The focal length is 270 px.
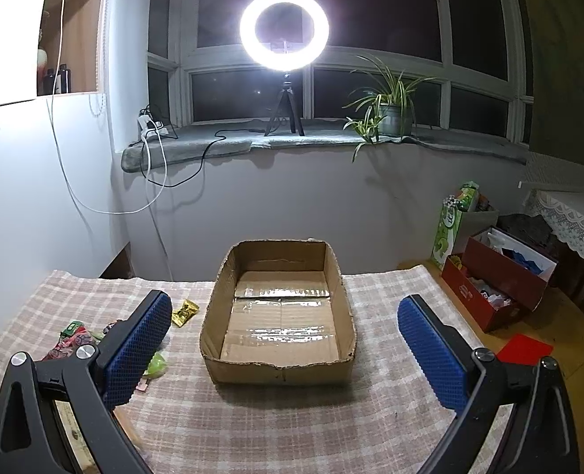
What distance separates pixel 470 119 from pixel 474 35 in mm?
617

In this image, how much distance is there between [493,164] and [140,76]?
1.364m

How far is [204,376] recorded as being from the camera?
0.293 metres

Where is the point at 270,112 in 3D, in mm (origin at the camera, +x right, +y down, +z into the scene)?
(-115, -685, 1394)

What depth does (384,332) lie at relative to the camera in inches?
14.15

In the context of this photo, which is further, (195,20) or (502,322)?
(195,20)

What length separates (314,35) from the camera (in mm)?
635

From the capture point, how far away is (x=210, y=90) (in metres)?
1.308

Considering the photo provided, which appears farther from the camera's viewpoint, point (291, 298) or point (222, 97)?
point (222, 97)

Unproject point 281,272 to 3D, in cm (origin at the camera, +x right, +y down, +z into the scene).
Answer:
(-1.8, 6.3, 48.9)

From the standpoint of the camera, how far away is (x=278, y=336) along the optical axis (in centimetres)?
35.7

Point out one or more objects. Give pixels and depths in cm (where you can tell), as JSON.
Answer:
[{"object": "red box", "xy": [499, 278], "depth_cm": 62.3}, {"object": "yellow packet", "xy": [186, 312], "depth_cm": 38.4}, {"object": "green carton", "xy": [455, 225], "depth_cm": 78.6}, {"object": "empty cardboard box", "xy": [281, 318], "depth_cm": 38.9}, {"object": "ring light", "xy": [284, 30]}, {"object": "potted plant", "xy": [388, 109], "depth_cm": 67.3}]

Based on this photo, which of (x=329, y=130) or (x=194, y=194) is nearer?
(x=194, y=194)

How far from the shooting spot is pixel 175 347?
1.083 ft

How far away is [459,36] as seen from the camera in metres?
1.147

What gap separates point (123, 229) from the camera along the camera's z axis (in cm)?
80.2

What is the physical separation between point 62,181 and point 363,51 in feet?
4.944

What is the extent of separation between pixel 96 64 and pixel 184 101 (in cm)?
78.2
